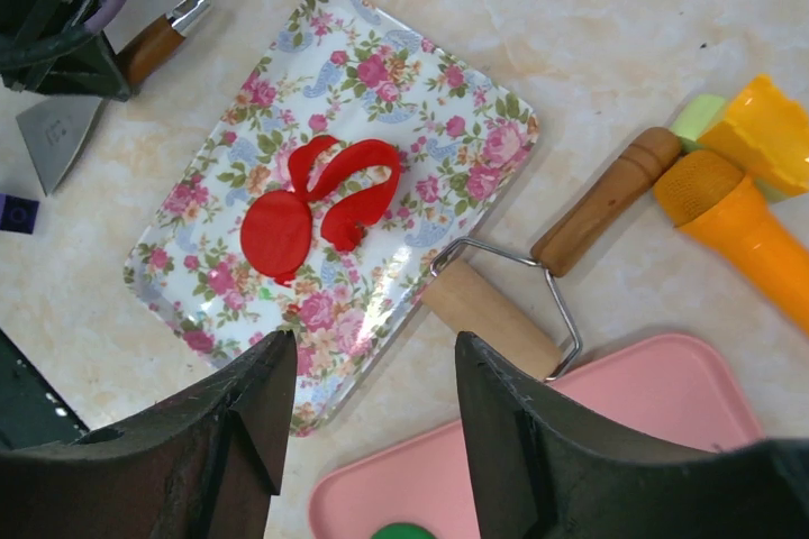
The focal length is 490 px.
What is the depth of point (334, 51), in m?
0.382
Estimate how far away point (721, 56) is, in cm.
32.5
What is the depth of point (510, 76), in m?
0.355
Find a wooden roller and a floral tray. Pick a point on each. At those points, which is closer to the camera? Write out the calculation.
Wooden roller: pixel (466, 302), depth ≈ 31.5 cm
Floral tray: pixel (354, 79), depth ≈ 37.7 cm
Depths: 31.5 < 37.7
Answer: wooden roller
